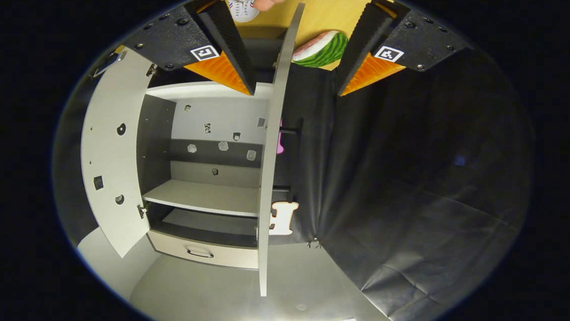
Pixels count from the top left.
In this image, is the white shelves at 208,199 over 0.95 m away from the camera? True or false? False
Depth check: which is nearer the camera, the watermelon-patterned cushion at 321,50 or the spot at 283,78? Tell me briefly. The spot at 283,78, by the look of it.
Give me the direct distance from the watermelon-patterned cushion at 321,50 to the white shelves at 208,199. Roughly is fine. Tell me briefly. Roughly 0.72 m.
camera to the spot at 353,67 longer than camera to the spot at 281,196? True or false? False
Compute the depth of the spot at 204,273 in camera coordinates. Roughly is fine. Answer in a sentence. It's about 1.35 m away.
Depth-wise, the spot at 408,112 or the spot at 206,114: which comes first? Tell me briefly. the spot at 408,112
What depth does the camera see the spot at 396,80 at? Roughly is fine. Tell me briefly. Looks like 0.49 m.
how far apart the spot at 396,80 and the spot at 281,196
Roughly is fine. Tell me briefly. Close to 0.97 m.
